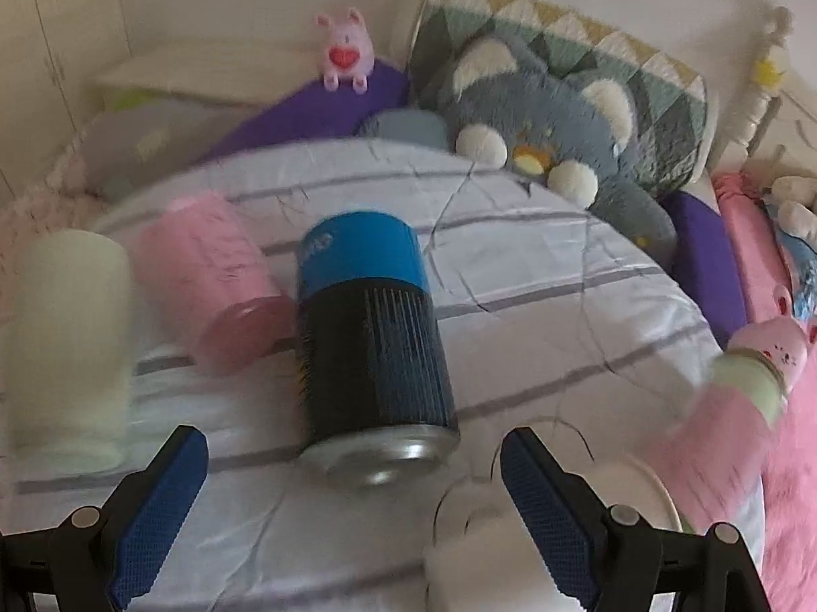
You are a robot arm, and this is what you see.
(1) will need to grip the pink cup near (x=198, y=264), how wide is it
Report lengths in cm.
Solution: 5.5
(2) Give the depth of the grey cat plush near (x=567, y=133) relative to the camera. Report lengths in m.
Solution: 0.602
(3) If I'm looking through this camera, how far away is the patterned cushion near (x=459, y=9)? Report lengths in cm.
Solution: 66.7
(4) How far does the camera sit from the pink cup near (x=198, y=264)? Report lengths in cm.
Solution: 17.3
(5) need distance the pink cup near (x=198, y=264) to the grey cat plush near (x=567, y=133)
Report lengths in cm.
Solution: 69.1
